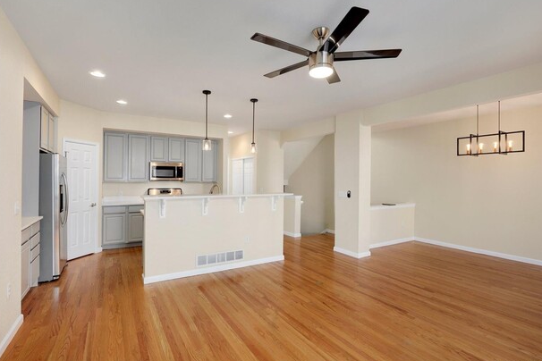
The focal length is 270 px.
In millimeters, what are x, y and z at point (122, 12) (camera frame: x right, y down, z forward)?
(-1162, -1305, 2065)

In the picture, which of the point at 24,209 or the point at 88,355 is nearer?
the point at 88,355

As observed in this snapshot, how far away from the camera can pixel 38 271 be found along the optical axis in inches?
136

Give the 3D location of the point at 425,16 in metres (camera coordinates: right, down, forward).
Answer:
(1.21, -1.29, 2.17)

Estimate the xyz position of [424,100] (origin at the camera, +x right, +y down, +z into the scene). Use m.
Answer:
(2.29, -1.20, 4.12)

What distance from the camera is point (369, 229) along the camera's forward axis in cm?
535

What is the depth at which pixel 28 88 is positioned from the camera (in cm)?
282

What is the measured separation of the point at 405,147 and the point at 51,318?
7.21 m

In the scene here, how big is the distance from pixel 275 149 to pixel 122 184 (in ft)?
12.3

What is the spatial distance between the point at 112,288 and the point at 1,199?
1795 mm

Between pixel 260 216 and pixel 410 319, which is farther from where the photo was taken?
pixel 260 216

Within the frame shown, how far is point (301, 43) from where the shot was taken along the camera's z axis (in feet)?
8.44

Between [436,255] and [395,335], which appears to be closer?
[395,335]

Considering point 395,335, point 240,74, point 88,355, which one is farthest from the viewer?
point 240,74

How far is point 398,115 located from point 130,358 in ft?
15.3

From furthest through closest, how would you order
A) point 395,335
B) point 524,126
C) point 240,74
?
1. point 524,126
2. point 240,74
3. point 395,335

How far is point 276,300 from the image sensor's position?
314 centimetres

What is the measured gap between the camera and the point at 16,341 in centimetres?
224

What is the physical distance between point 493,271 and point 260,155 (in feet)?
16.6

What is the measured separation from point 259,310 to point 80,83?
374cm

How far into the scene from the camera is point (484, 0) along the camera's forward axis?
1.99m

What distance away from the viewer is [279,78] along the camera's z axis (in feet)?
11.2

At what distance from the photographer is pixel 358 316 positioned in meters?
2.82
